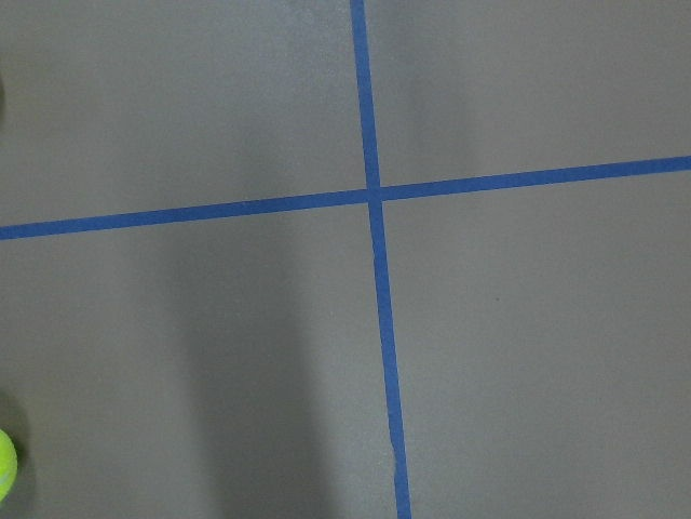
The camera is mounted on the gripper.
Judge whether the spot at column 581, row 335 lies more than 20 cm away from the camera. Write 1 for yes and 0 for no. 1
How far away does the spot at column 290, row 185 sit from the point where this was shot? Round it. 37 cm.
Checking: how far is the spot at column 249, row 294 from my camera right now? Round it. 37 cm.
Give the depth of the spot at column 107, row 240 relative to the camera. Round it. 37 cm.
